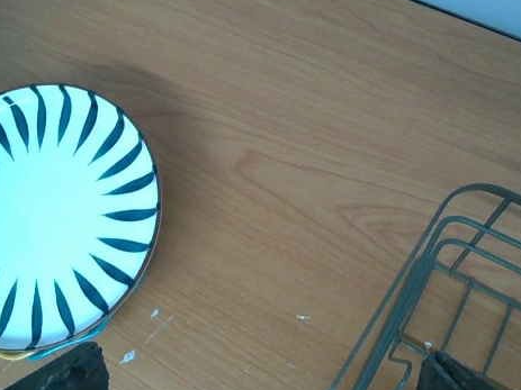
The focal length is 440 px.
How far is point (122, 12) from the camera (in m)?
0.42
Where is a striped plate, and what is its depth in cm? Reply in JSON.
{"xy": [29, 229], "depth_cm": 33.1}
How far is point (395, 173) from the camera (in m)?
0.35
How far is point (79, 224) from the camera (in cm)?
32.7
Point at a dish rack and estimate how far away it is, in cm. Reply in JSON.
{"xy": [504, 288], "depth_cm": 31.7}
